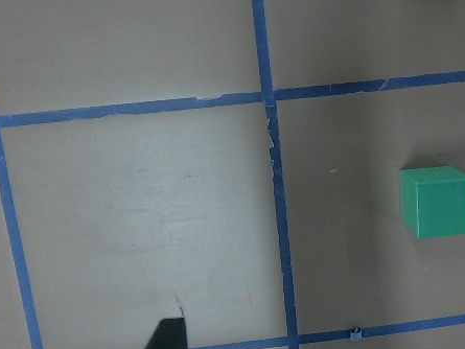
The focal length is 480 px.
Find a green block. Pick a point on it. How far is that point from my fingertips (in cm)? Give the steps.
Where the fingertips would meet: pixel (330, 326), depth ≈ 16.0 cm
Green block: pixel (435, 194), depth ≈ 40.2 cm
Forward = object depth − fingertip depth = 40.2 − 16.0 = 24.2 cm
Right of the fingertips ≈ 10.5 cm
Down from the fingertips ≈ -2.2 cm
Total distance = √(forward² + right² + down²) = √(24.2² + 10.5² + (-2.2)²) = 26.5 cm
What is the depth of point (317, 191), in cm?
44.6
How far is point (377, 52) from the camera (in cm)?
42.6
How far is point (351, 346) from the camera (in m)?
0.478
